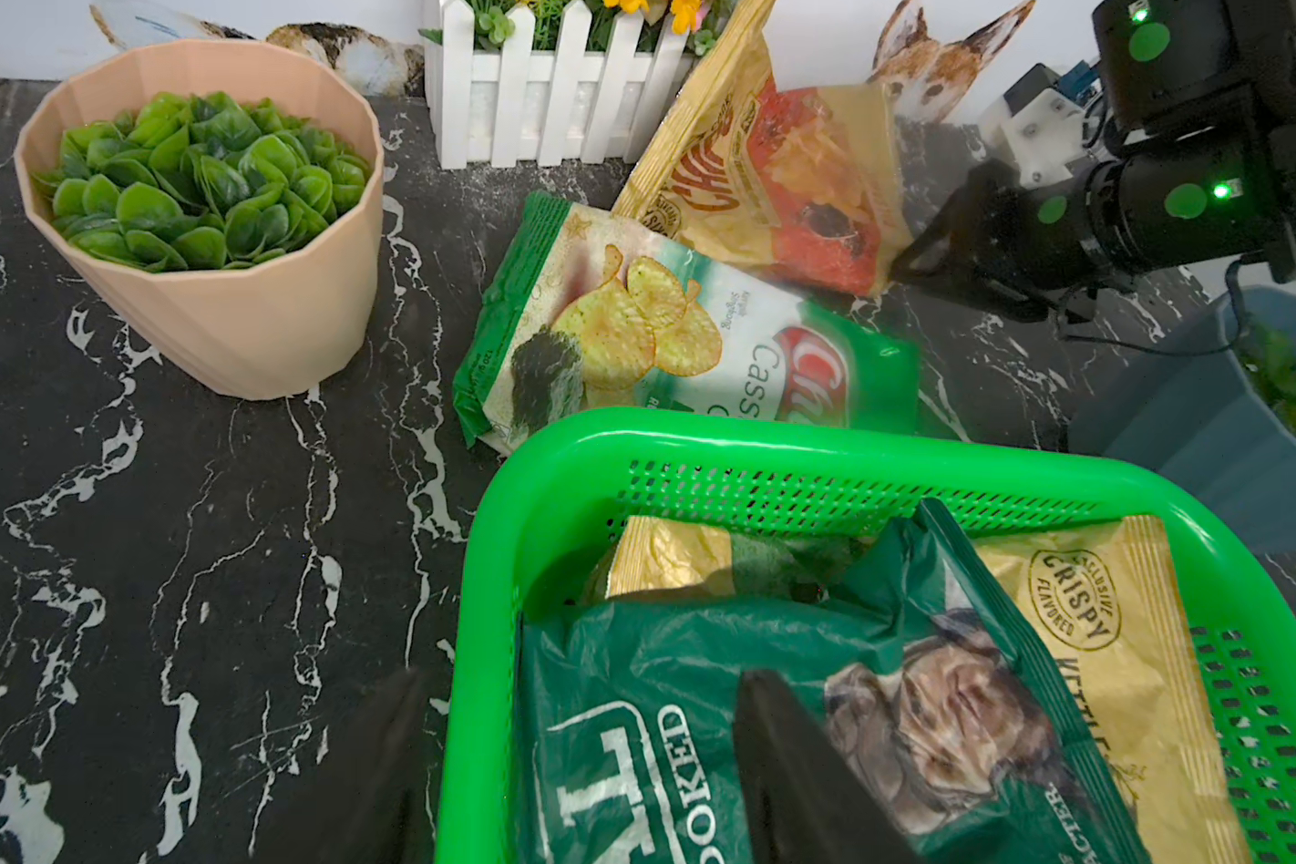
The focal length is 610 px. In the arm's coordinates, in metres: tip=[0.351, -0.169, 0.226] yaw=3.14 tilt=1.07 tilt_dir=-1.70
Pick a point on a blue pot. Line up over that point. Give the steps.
Blue pot: at (1183, 416)
Where the gripper would land: (502, 752)
Error right in the image ≈ 0.368 m
Error up in the image ≈ 0.153 m
Image right, in the arm's axes = (cos(yaw), sin(yaw)) = (cos(3.14), sin(3.14)) = (-1.000, 0.002)
Image up, in the arm's axes = (-sin(yaw), cos(yaw)) = (-0.002, -1.000)
Move = error right × image right + error up × image up = 0.368 × (-1.000, 0.002) + 0.153 × (-0.002, -1.000) = (-0.368, -0.152) m
Goal = tip + move = (0.351, -0.169) + (-0.368, -0.152) = (-0.017, -0.321) m
Distance to move = √((-0.368)² + (-0.152)²) = 0.398 m
Lined up before moving (within 0.02 m)? 0.398 ≥ 0.02, so no
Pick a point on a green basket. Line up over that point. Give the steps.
Green basket: at (757, 477)
Where the gripper would land: (502, 752)
Error right in the image ≈ 0.106 m
Error up in the image ≈ 0.100 m
Image right, in the arm's axes = (cos(yaw), sin(yaw)) = (cos(3.14), sin(3.14)) = (-1.000, 0.002)
Image up, in the arm's axes = (-sin(yaw), cos(yaw)) = (-0.002, -1.000)
Move = error right × image right + error up × image up = 0.106 × (-1.000, 0.002) + 0.100 × (-0.002, -1.000) = (-0.106, -0.100) m
Goal = tip + move = (0.351, -0.169) + (-0.106, -0.100) = (0.245, -0.269) m
Distance to move = √((-0.106)² + (-0.100)²) = 0.146 m
Lined up before moving (within 0.02 m)? 0.146 ≥ 0.02, so no
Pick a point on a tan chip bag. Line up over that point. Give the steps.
Tan chip bag: at (1092, 587)
Where the gripper would land: (502, 752)
Error right in the image ≈ 0.272 m
Error up in the image ≈ 0.064 m
Image right, in the arm's axes = (cos(yaw), sin(yaw)) = (cos(3.14), sin(3.14)) = (-1.000, 0.002)
Image up, in the arm's axes = (-sin(yaw), cos(yaw)) = (-0.002, -1.000)
Move = error right × image right + error up × image up = 0.272 × (-1.000, 0.002) + 0.064 × (-0.002, -1.000) = (-0.272, -0.063) m
Goal = tip + move = (0.351, -0.169) + (-0.272, -0.063) = (0.079, -0.232) m
Distance to move = √((-0.272)² + (-0.063)²) = 0.279 m
Lined up before moving (within 0.02 m)? 0.279 ≥ 0.02, so no
